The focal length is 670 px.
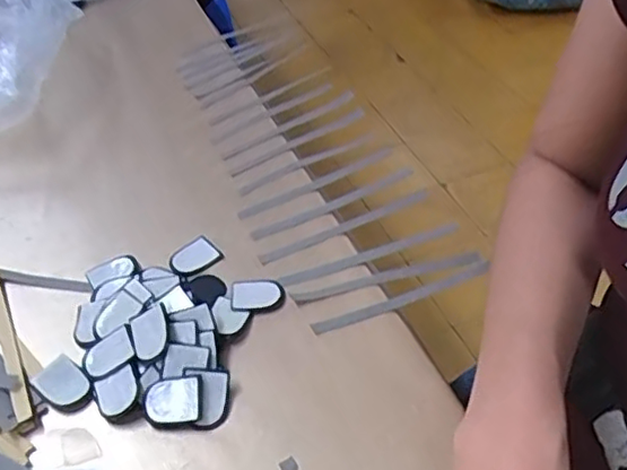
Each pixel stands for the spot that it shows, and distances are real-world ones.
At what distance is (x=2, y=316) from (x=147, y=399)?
13.5 centimetres

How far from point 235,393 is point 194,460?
1.72 inches

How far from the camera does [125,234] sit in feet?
1.584

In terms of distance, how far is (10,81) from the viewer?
0.562 m

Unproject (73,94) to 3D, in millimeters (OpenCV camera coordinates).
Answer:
(-233, -137, 649)

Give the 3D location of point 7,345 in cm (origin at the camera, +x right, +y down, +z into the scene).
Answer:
(-19.4, 7.0, 42.2)

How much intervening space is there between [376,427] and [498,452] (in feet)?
0.329

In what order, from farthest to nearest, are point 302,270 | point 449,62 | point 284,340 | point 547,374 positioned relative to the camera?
point 449,62 > point 302,270 > point 284,340 > point 547,374

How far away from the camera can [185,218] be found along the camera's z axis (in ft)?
1.630

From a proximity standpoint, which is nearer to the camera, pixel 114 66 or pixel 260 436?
pixel 260 436

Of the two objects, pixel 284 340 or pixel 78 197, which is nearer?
pixel 284 340

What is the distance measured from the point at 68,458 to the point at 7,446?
36 millimetres

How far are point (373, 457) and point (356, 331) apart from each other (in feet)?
0.272

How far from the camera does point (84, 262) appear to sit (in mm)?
467

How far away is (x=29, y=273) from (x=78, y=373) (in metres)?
0.110

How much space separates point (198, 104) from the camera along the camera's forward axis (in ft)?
1.982

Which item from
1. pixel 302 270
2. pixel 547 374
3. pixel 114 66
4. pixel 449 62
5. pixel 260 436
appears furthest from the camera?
pixel 449 62

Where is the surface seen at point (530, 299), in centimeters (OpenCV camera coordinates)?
(11.2, 3.4, 34.6)

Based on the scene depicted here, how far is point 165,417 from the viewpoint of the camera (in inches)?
14.54

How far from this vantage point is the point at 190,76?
0.631 metres

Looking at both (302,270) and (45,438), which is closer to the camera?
(45,438)

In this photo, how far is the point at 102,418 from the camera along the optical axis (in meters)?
0.377

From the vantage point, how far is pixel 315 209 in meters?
0.492
